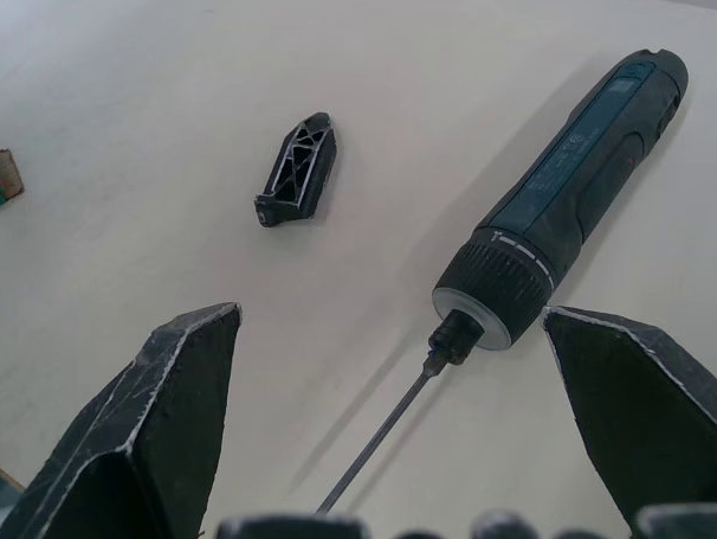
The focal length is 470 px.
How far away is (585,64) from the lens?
230 mm

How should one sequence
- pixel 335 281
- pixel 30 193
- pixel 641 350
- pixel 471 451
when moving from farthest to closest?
pixel 30 193 → pixel 335 281 → pixel 471 451 → pixel 641 350

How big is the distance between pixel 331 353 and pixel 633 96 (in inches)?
6.43

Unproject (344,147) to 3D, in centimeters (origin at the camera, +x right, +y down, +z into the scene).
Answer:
(-0.6, -5.8, 22.2)

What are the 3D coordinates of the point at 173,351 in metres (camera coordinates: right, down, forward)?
(-0.028, 0.012, 0.070)

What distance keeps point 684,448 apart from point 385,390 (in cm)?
11.2

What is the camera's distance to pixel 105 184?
23.0cm

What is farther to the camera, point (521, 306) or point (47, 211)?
point (47, 211)

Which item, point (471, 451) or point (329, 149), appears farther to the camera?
point (329, 149)

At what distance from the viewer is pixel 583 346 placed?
86 millimetres

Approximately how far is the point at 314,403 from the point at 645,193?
163mm

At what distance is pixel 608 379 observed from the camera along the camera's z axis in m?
0.08

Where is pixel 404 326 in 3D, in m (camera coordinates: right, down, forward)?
(0.018, 0.022, 0.178)

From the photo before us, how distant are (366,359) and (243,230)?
0.266 ft

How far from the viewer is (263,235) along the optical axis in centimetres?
20.4

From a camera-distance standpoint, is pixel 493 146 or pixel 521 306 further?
pixel 493 146

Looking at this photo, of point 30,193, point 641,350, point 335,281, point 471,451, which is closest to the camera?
point 641,350

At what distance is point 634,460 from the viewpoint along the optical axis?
7.3cm

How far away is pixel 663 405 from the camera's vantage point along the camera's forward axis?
6.6 centimetres

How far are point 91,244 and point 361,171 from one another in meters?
0.13

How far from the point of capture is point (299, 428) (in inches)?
6.41

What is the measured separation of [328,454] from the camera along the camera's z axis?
6.20 inches

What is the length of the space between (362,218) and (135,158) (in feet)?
0.41
